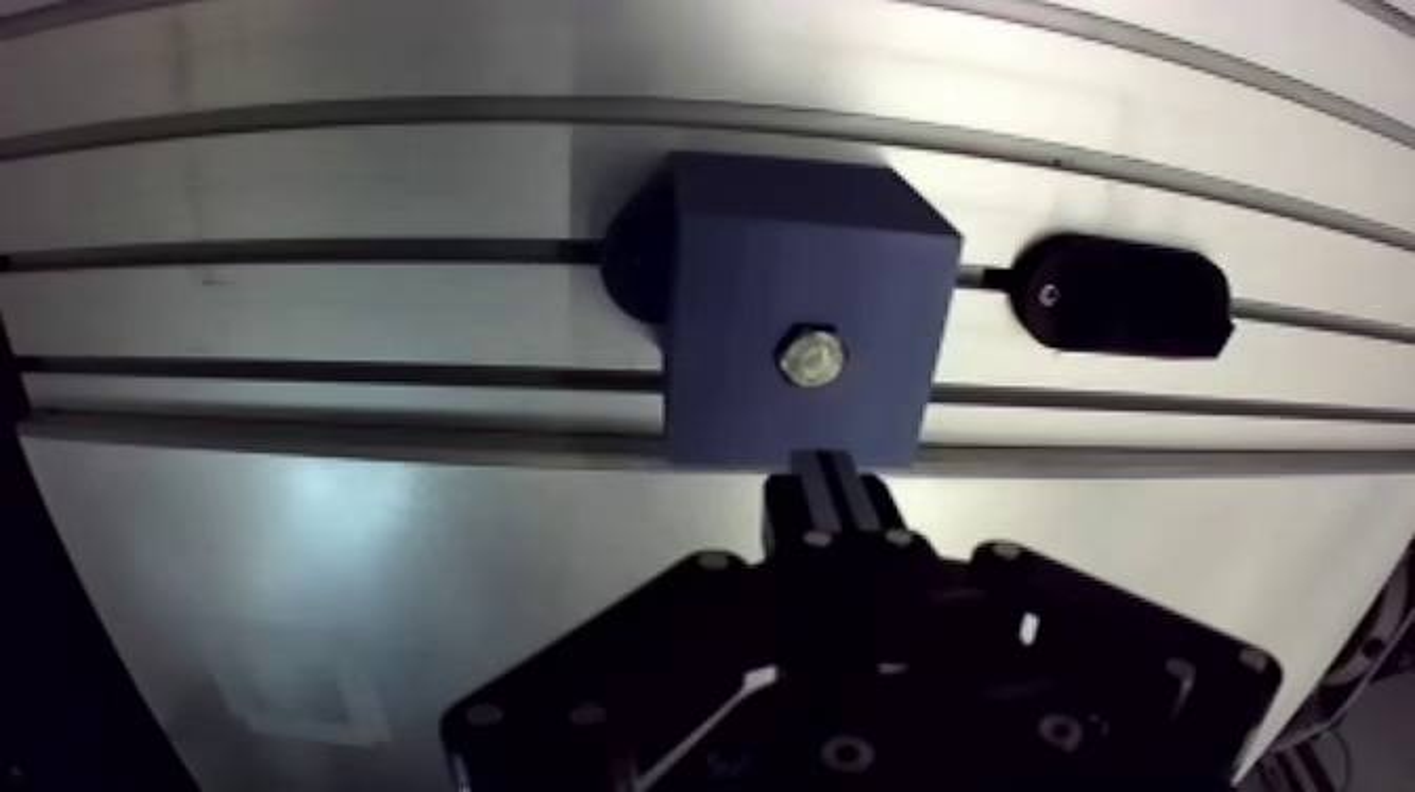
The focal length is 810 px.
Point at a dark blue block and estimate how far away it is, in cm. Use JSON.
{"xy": [763, 245], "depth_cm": 20.1}
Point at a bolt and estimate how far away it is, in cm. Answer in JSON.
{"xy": [813, 350], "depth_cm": 21.4}
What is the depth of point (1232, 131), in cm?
24.9
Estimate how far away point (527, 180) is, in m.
0.258
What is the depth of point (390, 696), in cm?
37.8
